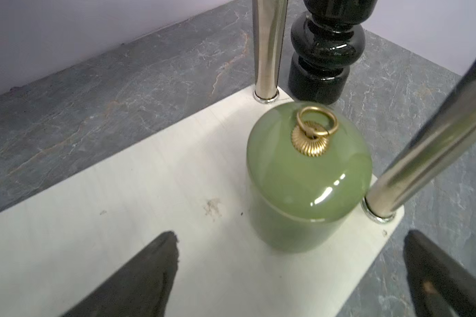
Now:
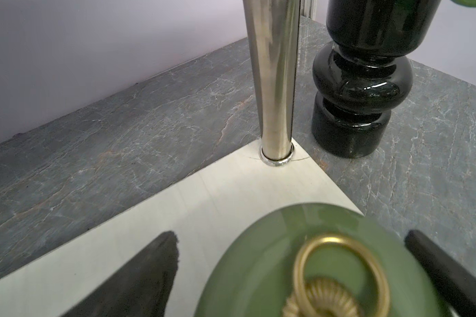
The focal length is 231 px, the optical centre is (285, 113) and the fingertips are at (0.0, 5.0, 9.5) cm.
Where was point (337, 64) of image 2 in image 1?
[310, 29]
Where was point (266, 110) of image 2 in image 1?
[262, 59]
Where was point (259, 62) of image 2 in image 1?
[259, 21]
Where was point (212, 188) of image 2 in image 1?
[221, 117]
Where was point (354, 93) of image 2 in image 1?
[322, 52]
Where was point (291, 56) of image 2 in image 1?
[281, 19]
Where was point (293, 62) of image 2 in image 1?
[282, 24]
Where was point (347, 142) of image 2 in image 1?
[317, 92]
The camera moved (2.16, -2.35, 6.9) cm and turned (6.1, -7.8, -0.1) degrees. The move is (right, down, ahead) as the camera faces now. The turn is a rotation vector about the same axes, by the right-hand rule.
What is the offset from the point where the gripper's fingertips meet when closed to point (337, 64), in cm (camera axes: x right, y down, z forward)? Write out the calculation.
In image 1: (310, 29)
Lens distortion: small, but non-square pixels can throw off triangulation
Depth ≈ 23.4 cm
Right of the camera ≈ 5.2 cm
Down from the camera ≈ -4.7 cm
Offset = (right, down, depth) - fingertips = (5.2, -4.7, 23.4) - (0.0, 5.0, 9.5) = (5.2, -9.7, 13.9) cm
If I closed now, would that point be between the fingertips? no
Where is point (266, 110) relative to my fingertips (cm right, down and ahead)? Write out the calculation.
In image 1: (262, 59)
Lens distortion: small
Corrected for the turn = (262, 59) rotated by (-6.1, 7.8, 0.1) degrees = (294, 85)
Disparity in x = 294 - 266 = 28 px
Pixels from centre = 294 - 285 = 9 px
Depth = (focal length × move right - pixels from centre × move ahead) / disparity = (231 × 2.16 - 9 × 6.9) / 28 = (498.96 - 62.1) / 28 = 436.86 / 28 = 15.6 cm
Right of the camera = (x - centre x) × depth / focal length = (266 - 285) × 15.6 / 231 = -1.3 cm
Down from the camera = (y - centre y) × depth / focal length = (110 - 113) × 15.6 / 231 = -0.2 cm
Offset = (right, down, depth) - fingertips = (-1.3, -0.2, 15.6) - (0.0, 5.0, 9.5) = (-1.3, -5.2, 6.1) cm
If I closed now, would that point be between the fingertips? no
